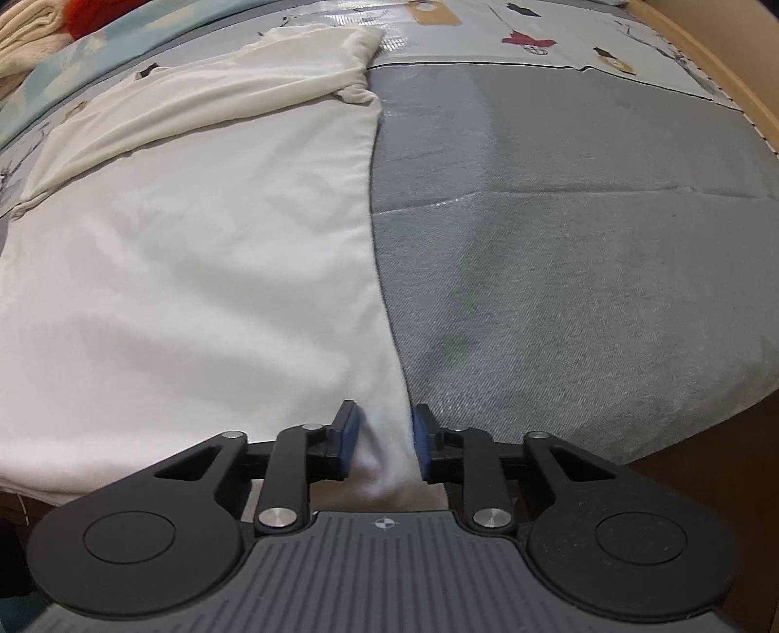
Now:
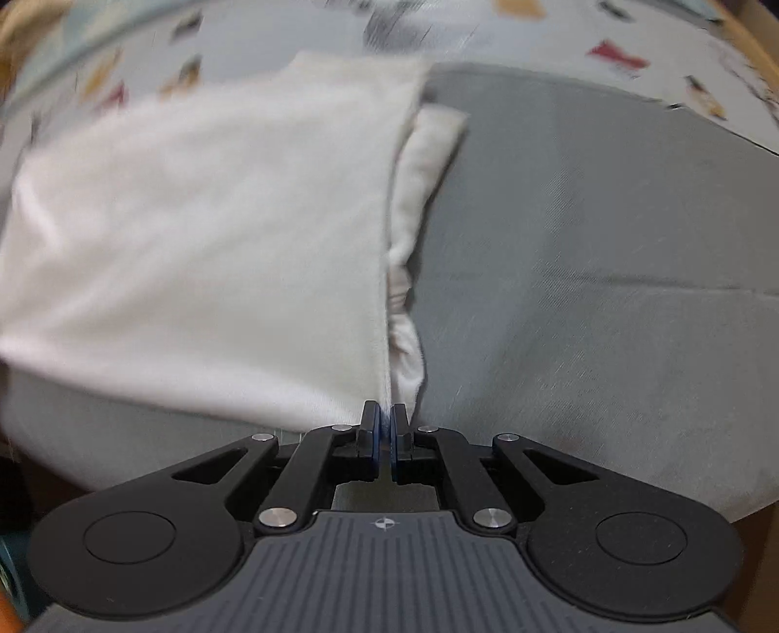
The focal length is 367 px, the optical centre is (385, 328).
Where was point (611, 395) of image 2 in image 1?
[583, 279]
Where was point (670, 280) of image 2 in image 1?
[609, 186]
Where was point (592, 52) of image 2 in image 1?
[503, 42]
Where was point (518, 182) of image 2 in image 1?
[451, 131]
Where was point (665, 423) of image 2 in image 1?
[648, 301]
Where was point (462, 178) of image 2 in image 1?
[401, 134]
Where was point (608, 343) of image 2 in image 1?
[565, 236]
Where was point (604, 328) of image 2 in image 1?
[557, 225]
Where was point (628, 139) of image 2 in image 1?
[544, 94]
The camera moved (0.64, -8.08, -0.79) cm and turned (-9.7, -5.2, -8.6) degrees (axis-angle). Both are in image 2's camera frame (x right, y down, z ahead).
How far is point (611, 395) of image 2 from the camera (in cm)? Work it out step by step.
Match in image 1: (583, 279)
Lens distortion: too large to triangulate
Depth by eye ~ 18.4 cm
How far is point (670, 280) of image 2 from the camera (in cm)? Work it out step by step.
Match in image 1: (609, 186)
Lens distortion: too large to triangulate
Depth by eye ~ 19.6 cm
